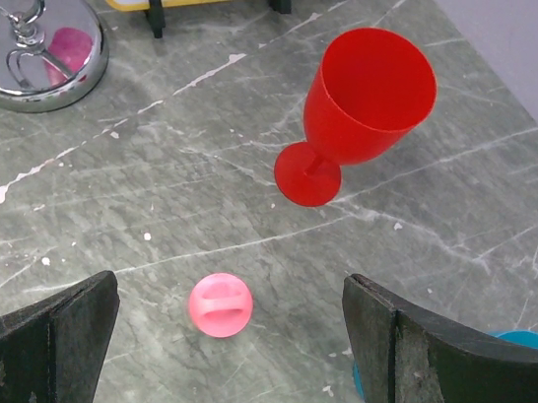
- Could you tell me whether the small pink knob located at x=221, y=300 would fit into a gap 2 centimeters wide? Answer yes or no.
= No.
